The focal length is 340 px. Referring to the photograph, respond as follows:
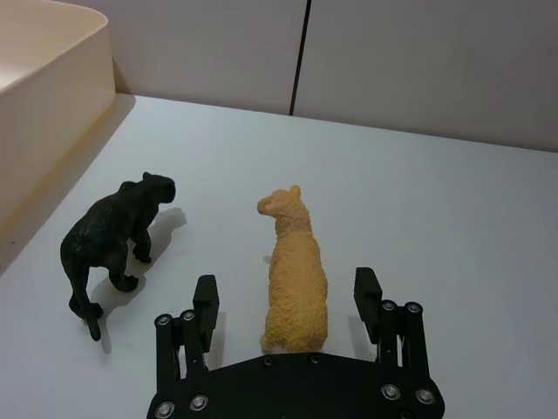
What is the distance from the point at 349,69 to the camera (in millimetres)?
379

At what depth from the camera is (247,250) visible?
24.4cm

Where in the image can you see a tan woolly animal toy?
(296, 263)

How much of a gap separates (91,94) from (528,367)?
38.2 cm

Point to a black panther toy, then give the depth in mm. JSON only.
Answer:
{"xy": [114, 236], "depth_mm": 173}

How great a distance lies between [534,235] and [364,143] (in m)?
0.185

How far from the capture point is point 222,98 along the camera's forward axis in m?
0.399

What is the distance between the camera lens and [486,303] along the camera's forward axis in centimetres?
23.7

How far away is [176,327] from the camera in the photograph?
0.147 m

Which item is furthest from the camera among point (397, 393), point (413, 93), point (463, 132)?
point (463, 132)

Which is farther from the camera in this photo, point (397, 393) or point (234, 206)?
point (234, 206)

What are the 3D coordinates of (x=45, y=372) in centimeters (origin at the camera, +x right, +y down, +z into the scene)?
(-11.3, 7.9, 16.4)

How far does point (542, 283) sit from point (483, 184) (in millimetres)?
127

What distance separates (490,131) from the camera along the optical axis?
431 mm

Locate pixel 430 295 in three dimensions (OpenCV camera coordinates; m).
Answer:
(0.103, 0.059, 0.235)

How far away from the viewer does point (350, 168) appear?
345mm

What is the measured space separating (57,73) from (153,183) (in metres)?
0.116

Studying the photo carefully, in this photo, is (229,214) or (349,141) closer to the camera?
(229,214)

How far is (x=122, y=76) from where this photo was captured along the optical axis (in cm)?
38.1
